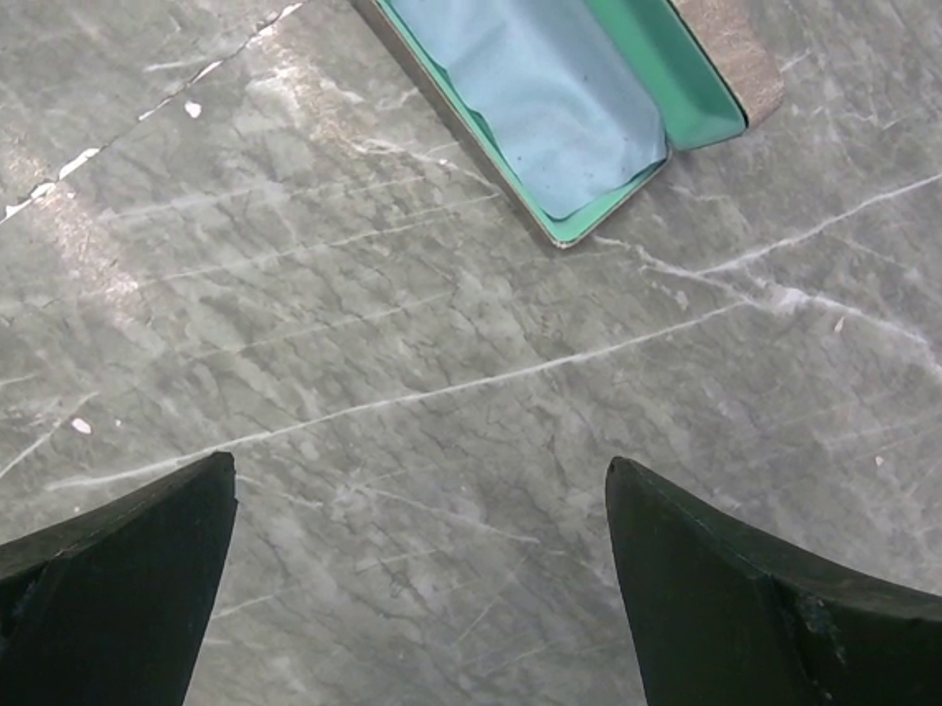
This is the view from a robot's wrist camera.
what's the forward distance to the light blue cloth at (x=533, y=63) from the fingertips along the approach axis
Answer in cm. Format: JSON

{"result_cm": 19.7}

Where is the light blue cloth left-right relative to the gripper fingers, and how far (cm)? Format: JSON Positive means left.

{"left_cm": -4.2}

